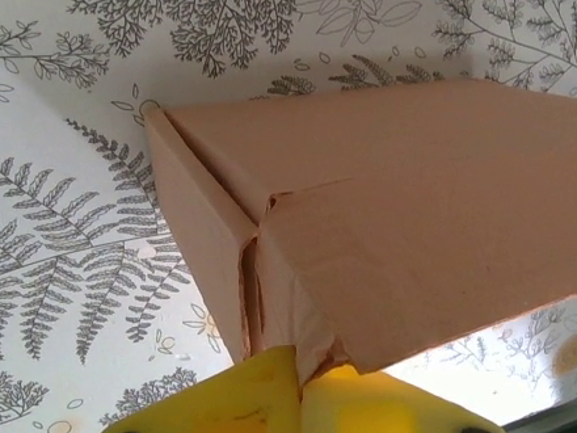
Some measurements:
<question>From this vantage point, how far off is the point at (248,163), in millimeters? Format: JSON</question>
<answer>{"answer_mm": 124}</answer>
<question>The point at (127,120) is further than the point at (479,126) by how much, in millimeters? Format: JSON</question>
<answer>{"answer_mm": 30}</answer>
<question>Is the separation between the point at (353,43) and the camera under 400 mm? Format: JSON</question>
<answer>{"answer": true}</answer>
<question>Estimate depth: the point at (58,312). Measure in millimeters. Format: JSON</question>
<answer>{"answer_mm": 201}</answer>
